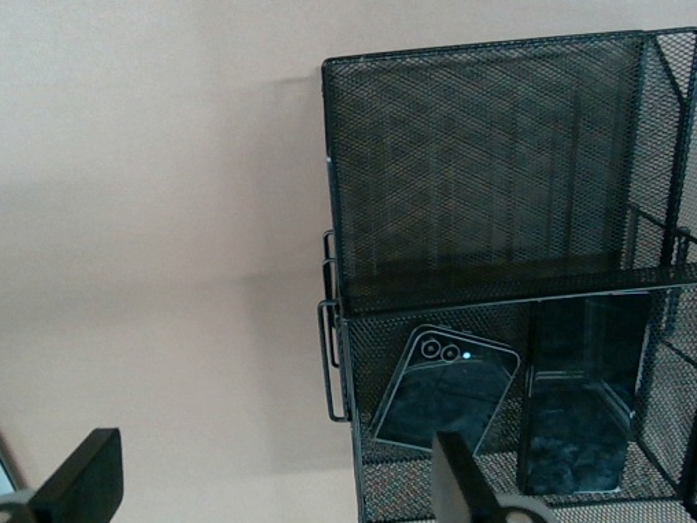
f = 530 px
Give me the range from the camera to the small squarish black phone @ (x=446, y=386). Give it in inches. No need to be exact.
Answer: 14 inches, roughly.
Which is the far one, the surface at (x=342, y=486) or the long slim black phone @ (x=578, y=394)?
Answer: It would be the surface at (x=342, y=486).
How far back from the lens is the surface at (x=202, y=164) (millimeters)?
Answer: I'd estimate 414 millimeters.
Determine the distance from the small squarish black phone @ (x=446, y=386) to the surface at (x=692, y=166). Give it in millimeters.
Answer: I'd say 219 millimeters.
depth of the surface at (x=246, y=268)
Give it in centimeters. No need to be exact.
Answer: I'd estimate 45 centimeters.
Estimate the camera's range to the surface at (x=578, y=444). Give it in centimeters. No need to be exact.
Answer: Roughly 37 centimeters from the viewpoint.
